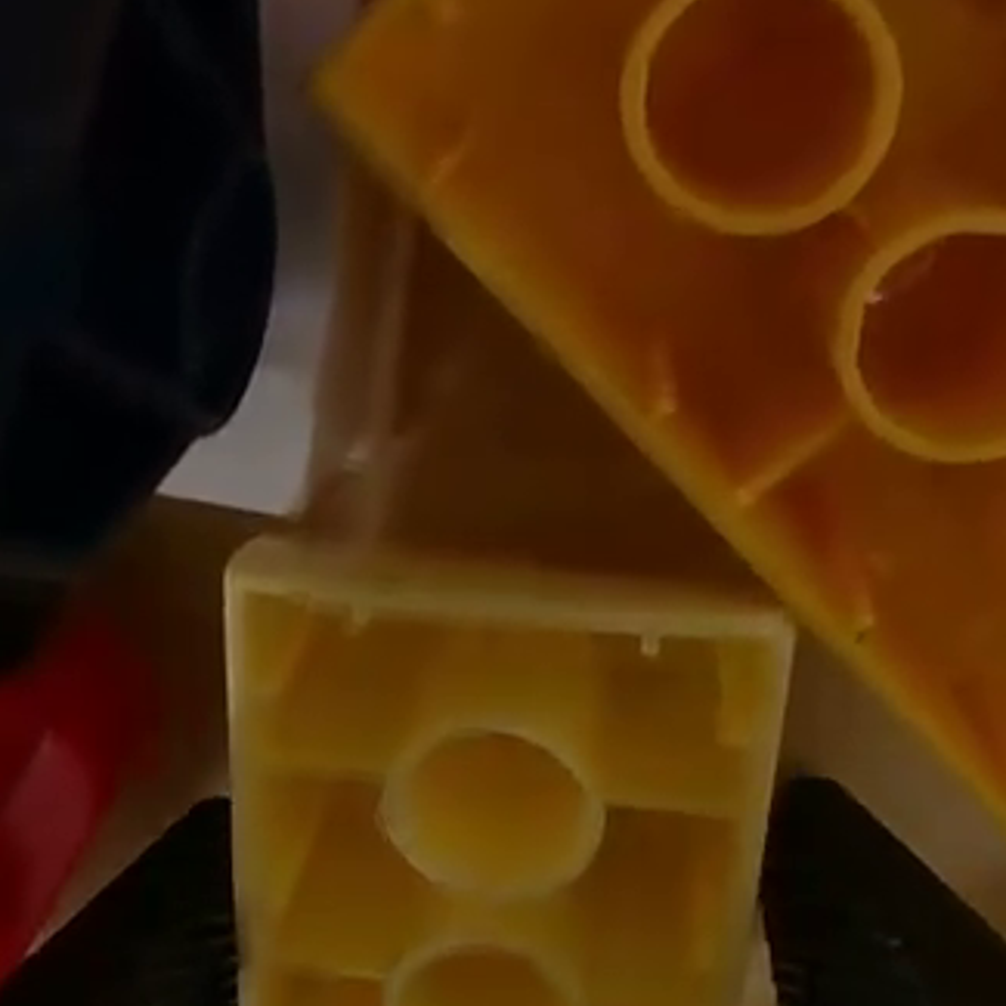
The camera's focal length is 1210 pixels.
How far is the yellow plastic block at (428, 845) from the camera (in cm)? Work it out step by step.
Actual span ≈ 3.3 cm
Opposite edges: (236, 845), (763, 845)
Span in the image = 763 - 236 = 527 px
Depth = focal length · actual span / span in the image = 1210 · 3.3 / 527 = 7.6 cm
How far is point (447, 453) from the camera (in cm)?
8.8
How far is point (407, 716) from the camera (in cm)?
7.5
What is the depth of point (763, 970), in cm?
9.5
